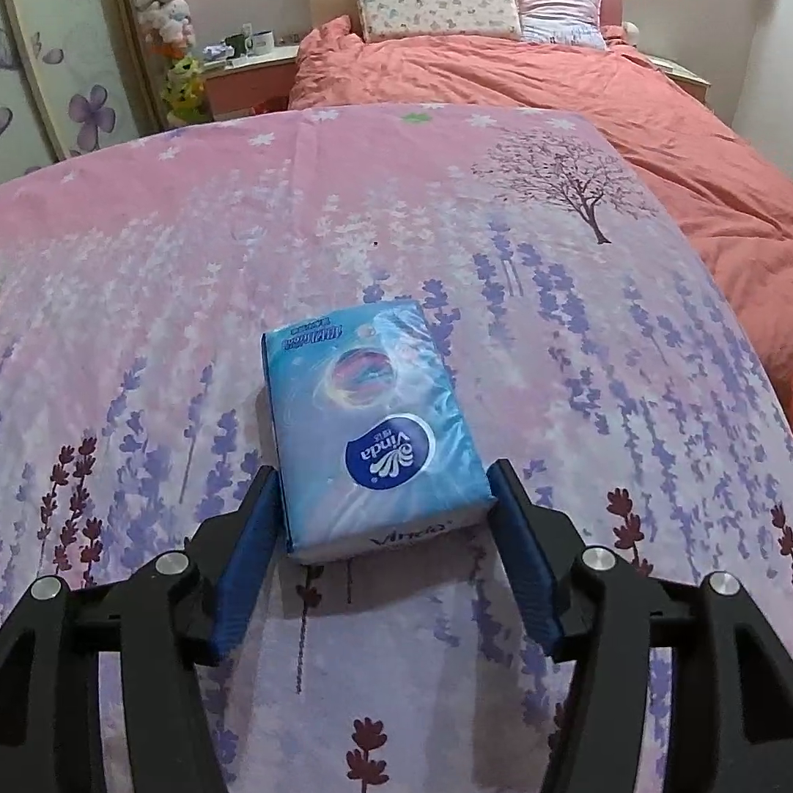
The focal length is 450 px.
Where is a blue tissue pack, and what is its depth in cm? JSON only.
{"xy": [379, 462], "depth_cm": 10.6}
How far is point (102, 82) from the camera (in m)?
1.322
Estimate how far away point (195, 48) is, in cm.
154.7
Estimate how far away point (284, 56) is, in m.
1.455
